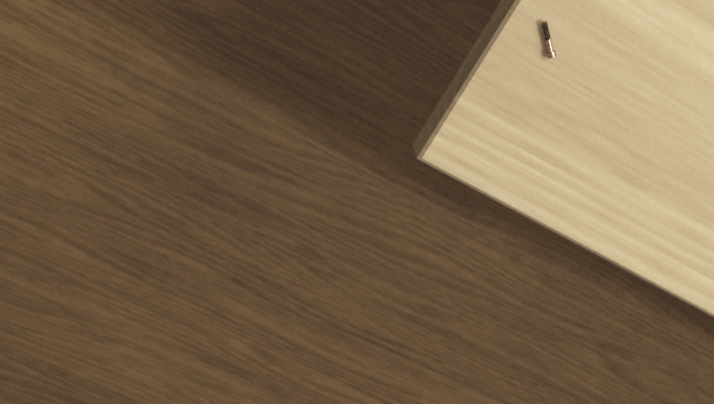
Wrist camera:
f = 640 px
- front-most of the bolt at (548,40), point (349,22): The bolt at (548,40).
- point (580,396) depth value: 143 cm.
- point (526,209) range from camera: 38 cm.
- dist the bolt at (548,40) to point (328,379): 118 cm.
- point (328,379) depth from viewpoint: 141 cm.
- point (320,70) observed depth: 115 cm.
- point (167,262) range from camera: 129 cm.
